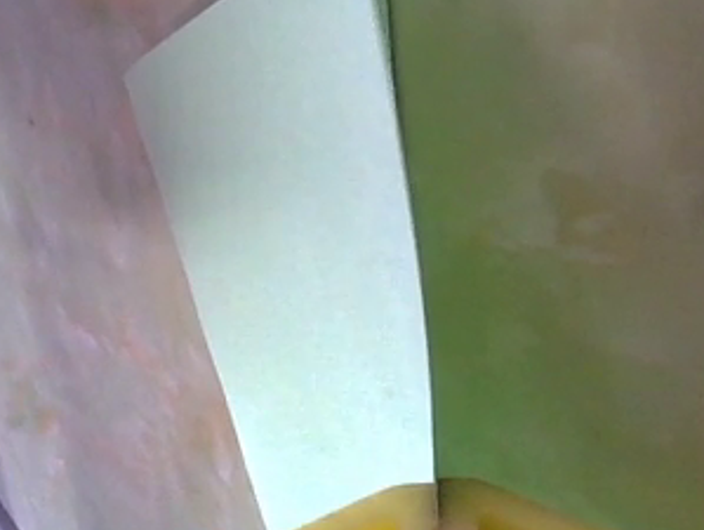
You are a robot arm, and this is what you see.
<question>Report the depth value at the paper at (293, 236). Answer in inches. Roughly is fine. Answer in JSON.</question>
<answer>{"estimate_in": 5}</answer>
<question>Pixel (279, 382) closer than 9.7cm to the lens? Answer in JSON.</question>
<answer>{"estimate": false}</answer>
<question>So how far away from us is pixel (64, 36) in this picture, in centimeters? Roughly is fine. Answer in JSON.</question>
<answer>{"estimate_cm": 20}</answer>
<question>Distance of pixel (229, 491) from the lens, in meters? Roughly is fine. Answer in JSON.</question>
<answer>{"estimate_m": 0.21}</answer>
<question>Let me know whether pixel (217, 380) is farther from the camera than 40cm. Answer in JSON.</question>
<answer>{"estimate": false}</answer>
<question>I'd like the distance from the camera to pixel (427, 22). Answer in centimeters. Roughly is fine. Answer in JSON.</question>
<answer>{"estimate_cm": 10}</answer>
